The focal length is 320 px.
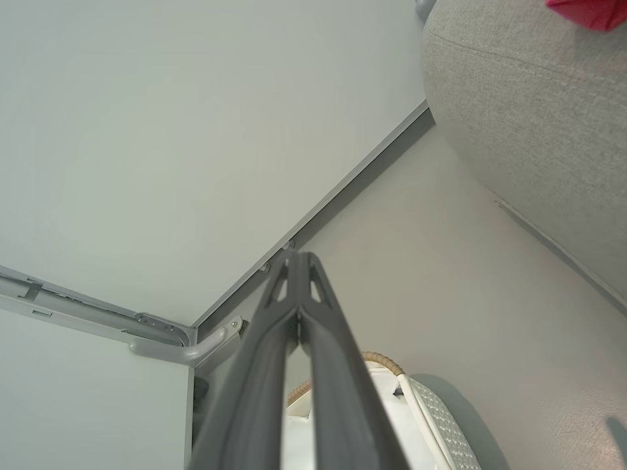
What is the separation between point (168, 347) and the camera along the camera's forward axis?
0.778m

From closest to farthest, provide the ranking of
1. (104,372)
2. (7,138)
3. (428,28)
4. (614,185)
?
(614,185), (428,28), (7,138), (104,372)

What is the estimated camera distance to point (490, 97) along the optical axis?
0.256 meters

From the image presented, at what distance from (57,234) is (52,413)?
0.351m

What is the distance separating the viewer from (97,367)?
64.4cm

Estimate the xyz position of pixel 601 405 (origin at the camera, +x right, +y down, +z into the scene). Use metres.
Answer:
(0.310, 0.183, 0.352)

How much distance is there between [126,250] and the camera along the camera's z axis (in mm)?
702

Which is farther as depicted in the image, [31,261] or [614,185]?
[31,261]

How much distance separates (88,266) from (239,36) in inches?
23.72

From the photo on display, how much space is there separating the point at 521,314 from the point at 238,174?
0.536 m

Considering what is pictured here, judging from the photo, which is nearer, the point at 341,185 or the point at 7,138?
the point at 7,138

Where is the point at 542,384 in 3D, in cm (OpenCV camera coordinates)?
(27.4, 17.9, 39.6)

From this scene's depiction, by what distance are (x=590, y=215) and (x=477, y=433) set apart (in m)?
0.333

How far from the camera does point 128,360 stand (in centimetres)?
70.4

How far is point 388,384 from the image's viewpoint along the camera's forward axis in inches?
16.47

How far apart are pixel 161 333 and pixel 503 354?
0.803 m

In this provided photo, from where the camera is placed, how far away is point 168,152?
1.936ft

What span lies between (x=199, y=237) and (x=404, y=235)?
0.452 metres

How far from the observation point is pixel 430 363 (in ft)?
1.629

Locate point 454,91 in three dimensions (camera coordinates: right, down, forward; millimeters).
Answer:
(129, -132, 300)

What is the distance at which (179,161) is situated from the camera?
607 mm

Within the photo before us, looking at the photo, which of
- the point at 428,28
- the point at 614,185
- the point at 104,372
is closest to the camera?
the point at 614,185

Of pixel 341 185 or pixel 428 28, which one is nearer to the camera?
pixel 428 28
